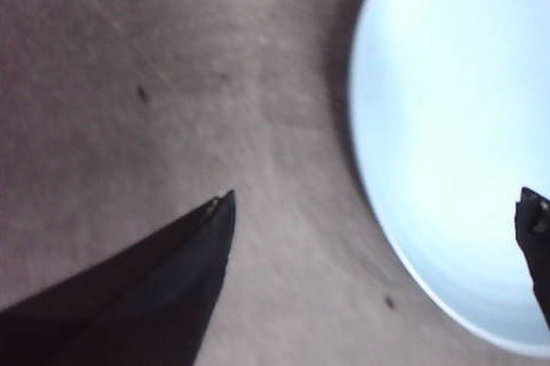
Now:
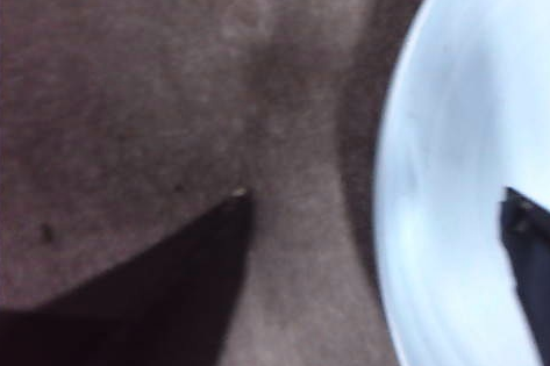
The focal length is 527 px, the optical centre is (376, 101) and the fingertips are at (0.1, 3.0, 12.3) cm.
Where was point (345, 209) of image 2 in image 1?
[329, 106]
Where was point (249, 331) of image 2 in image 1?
[264, 176]
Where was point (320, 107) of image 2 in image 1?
[313, 38]
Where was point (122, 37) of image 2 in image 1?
out of view
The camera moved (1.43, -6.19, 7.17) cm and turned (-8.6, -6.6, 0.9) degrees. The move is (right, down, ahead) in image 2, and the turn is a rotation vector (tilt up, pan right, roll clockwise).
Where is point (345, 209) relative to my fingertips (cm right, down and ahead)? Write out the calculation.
Match in image 1: (329, 106)
Lens distortion: small
Without the rotation = (329, 106) rotated by (8.6, 6.6, -0.9) degrees = (389, 27)
Disparity in y = 27 - 209 = -182 px
Pixels from centre = 27 - 101 = -74 px
Depth = (focal length * move down - pixels from centre * move ahead) / disparity = (527 * (-6.19) - (-74) * 7.17) / (-182) = (-3262.13 - (-530.58)) / (-182) = -2731.55 / (-182) = 15.0 cm
Right of the camera = (x - centre x) * depth / focal length = (345 - 376) * 15.0 / 527 = -0.9 cm
Down from the camera = (y - centre y) * depth / focal length = (209 - 101) * 15.0 / 527 = 3.1 cm
From the fingertips = (right, down, depth) - fingertips = (-0.9, 3.1, 15.0) - (0.1, 3.0, 12.3) = (-1.0, 0.1, 2.7) cm
Would the fingertips close on that exact spot? no
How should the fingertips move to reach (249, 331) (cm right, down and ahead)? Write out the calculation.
Match in image 1: (264, 176)
Lens distortion: small
Without the rotation = (264, 176) rotated by (8.6, 6.6, -0.9) degrees = (328, 97)
Disparity in y = 97 - 331 = -234 px
Pixels from centre = 97 - 101 = -4 px
Depth = (focal length * move down - pixels from centre * move ahead) / disparity = (527 * (-6.19) - (-4) * 7.17) / (-234) = (-3262.13 - (-28.68)) / (-234) = -3233.45 / (-234) = 13.8 cm
Right of the camera = (x - centre x) * depth / focal length = (249 - 376) * 13.8 / 527 = -3.3 cm
Down from the camera = (y - centre y) * depth / focal length = (331 - 101) * 13.8 / 527 = 6.0 cm
From the fingertips = (right, down, depth) - fingertips = (-3.3, 6.0, 13.8) - (0.1, 3.0, 12.3) = (-3.4, 3.0, 1.5) cm
Would the fingertips close on that exact spot? no
